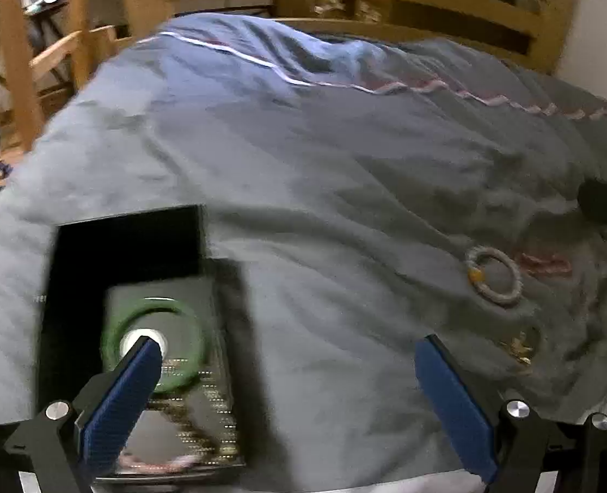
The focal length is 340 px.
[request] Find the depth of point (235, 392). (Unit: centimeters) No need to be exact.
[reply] 21 cm
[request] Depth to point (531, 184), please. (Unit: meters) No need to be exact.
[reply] 0.34 m
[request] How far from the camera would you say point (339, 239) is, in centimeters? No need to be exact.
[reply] 28 cm
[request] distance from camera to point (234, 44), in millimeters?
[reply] 419 mm
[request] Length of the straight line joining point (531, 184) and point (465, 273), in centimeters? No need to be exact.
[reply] 18 cm
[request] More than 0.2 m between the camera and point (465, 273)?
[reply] yes
